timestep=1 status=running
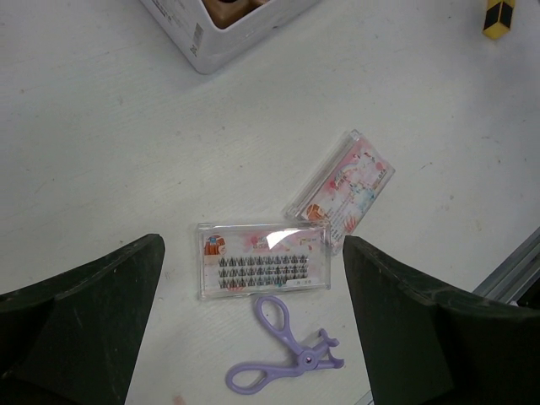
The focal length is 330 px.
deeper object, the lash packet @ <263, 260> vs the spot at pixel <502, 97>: The spot at pixel <502, 97>.
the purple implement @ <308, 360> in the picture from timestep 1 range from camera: 291 mm.
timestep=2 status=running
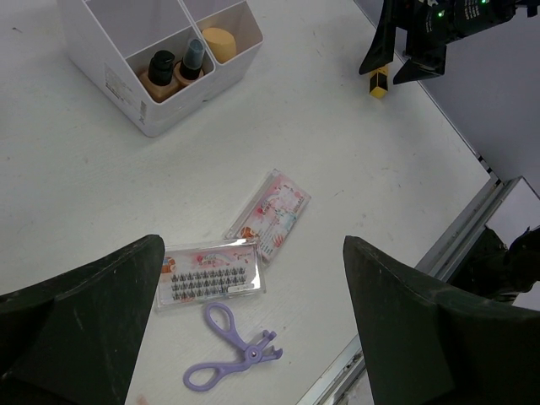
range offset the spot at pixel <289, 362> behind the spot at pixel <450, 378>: 304 mm.
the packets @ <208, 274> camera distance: 361 mm.
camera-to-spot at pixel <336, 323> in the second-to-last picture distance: 320 mm.
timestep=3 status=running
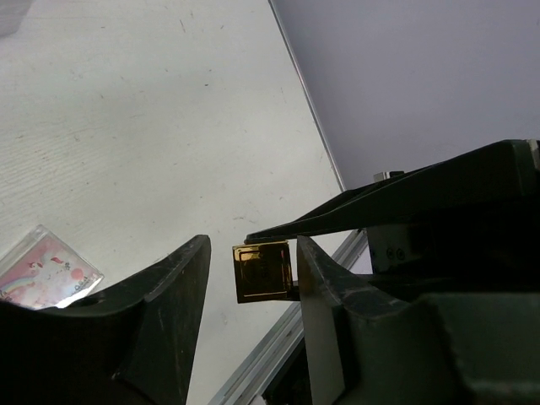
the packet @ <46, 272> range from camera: 240 mm.
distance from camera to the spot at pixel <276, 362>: 408 mm.
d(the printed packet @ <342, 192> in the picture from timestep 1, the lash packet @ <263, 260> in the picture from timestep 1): 103 mm.
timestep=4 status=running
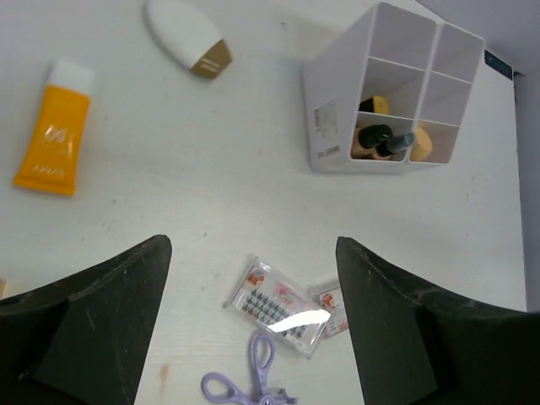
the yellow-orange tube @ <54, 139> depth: 275 mm.
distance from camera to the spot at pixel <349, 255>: 126 mm.
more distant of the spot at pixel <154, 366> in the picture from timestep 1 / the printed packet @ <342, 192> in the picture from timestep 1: The printed packet @ <342, 192> in the picture from timestep 1.
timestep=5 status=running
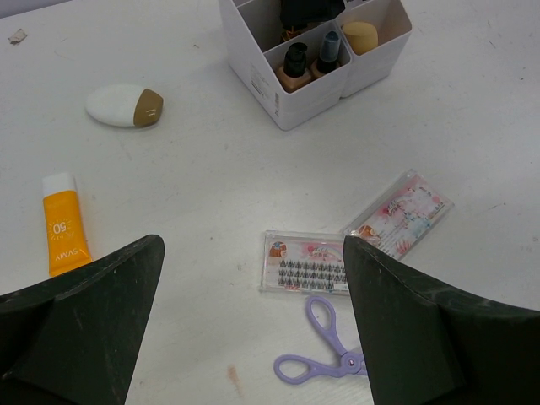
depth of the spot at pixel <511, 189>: 388 mm.
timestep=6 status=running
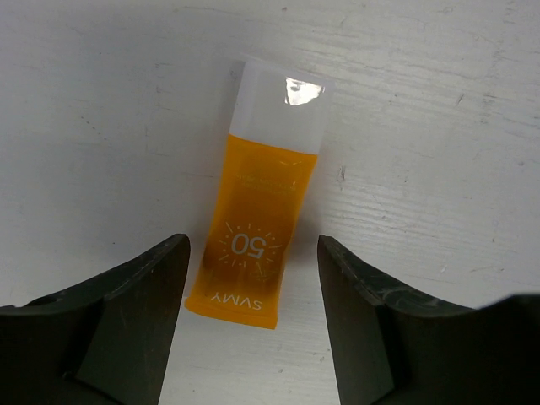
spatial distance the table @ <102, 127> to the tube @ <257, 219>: 76 mm.
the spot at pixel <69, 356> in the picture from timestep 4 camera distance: 74 mm.
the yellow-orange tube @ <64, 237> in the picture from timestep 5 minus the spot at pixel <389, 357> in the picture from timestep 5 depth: 256 mm.
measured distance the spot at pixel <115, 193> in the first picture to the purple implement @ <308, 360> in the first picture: 218 mm.
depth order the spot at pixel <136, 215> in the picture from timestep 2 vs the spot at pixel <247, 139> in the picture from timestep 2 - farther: The spot at pixel <247, 139> in the picture from timestep 2.
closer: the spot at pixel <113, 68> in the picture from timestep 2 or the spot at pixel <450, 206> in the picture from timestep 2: The spot at pixel <113, 68> in the picture from timestep 2.
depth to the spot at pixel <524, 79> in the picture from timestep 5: 452 mm.
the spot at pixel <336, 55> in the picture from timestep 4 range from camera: 377 mm.
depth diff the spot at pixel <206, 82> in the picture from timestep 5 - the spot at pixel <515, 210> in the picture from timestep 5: 74 mm.
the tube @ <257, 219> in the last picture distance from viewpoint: 135 mm.
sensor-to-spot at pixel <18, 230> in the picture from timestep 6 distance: 155 mm.
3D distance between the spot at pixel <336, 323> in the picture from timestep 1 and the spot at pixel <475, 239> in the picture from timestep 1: 212 mm.
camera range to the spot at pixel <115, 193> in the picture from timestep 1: 267 mm.
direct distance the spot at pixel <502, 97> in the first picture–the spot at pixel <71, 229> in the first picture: 531 mm.
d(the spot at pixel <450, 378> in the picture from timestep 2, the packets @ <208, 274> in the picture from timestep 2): 314 mm.
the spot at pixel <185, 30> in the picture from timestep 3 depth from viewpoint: 377 mm.
